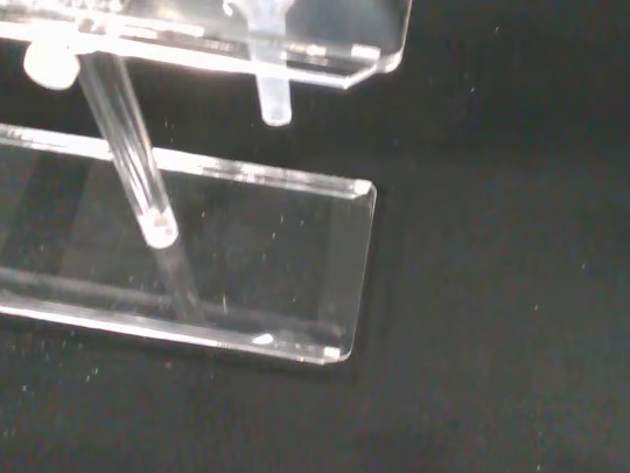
<question>which of pixel (210, 238) and pixel (327, 452) does the camera see from farther away</question>
<answer>pixel (210, 238)</answer>
<question>What's the depth of pixel (615, 171) in this frame?</question>
<answer>375 mm</answer>
<question>Can you tell me whether pixel (112, 382) or pixel (229, 78) is closer to the camera?</question>
<answer>pixel (112, 382)</answer>
<question>Pixel (370, 220) is less than 100 mm from camera, true? (Y/N)</question>
<answer>N</answer>
